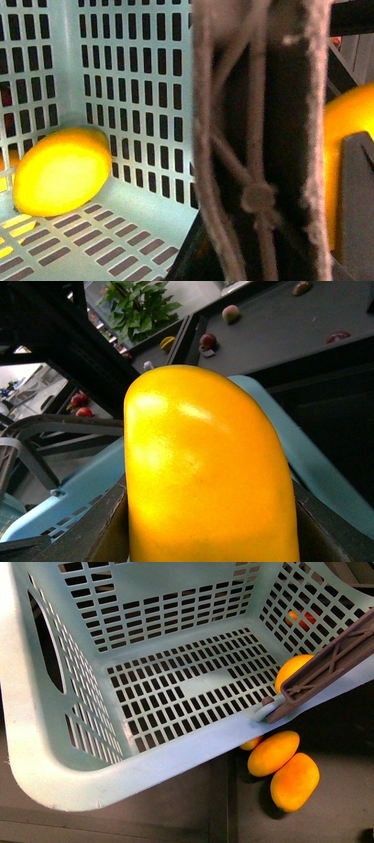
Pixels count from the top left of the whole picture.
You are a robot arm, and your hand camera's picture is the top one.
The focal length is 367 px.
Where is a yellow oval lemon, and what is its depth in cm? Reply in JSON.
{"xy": [60, 171], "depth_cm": 29.6}
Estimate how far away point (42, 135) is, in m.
0.33
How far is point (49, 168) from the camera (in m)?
0.29
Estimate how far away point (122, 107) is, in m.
0.31
